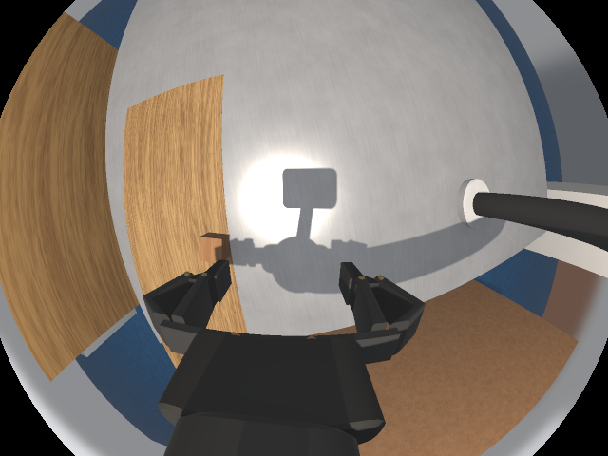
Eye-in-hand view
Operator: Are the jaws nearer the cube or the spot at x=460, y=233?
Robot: Go with the cube.
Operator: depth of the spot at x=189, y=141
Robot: About 24.3cm from the camera.
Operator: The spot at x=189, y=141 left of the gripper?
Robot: yes
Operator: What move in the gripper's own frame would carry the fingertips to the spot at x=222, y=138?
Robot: The move is 9.2cm left, 14.4cm up and 11.4cm forward.
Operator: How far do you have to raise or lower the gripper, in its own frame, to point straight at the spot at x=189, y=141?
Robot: About 14.7cm up.
